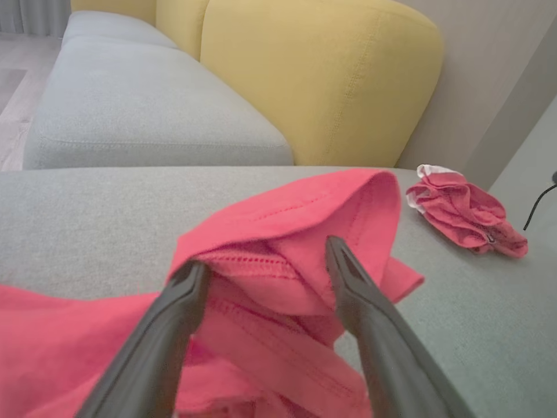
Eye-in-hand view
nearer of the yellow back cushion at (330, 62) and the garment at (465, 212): the garment
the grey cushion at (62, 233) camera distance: 26 centimeters
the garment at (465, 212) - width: 8 centimeters
